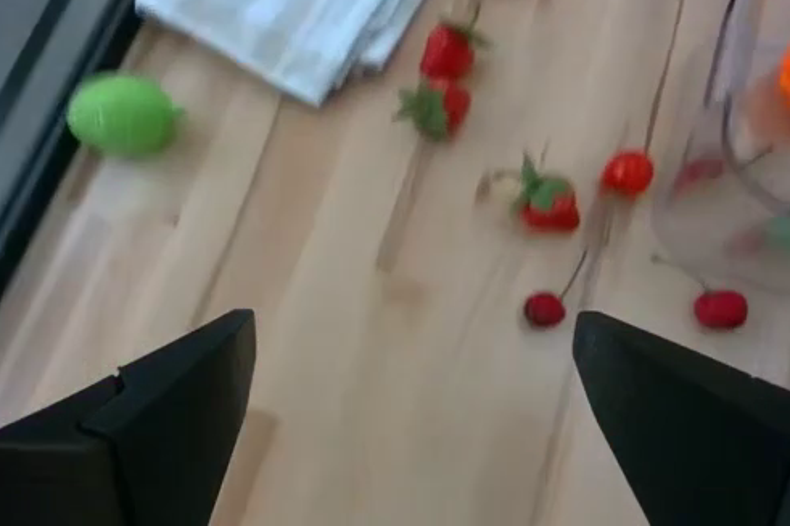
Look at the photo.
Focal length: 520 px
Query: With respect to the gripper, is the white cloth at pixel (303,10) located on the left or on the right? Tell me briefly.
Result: Left, I think.
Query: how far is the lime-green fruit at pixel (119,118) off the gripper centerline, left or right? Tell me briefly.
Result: Just about 16.9 cm to the left.
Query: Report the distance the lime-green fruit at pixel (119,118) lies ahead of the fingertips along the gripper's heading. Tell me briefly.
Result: Around 23.9 cm to go.
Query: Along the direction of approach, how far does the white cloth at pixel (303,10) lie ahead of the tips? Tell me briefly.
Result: Approximately 30.0 cm.
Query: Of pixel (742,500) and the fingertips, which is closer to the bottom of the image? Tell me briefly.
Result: Pixel (742,500) is closer to the bottom edge than the fingertips.
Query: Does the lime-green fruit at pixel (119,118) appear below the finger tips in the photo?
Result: No.
